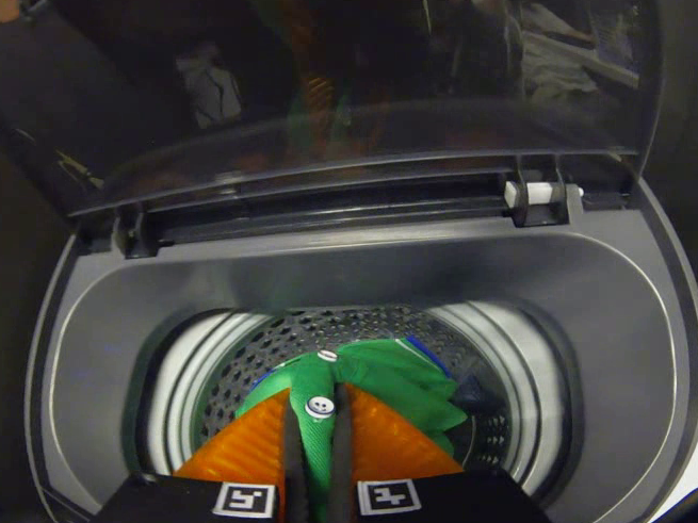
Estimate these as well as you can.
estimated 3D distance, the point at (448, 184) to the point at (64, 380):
255 mm.
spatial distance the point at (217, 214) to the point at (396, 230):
101 mm.
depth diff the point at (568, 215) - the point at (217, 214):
-31 mm.
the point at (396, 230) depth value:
167 mm.
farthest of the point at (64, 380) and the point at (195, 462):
The point at (64, 380).
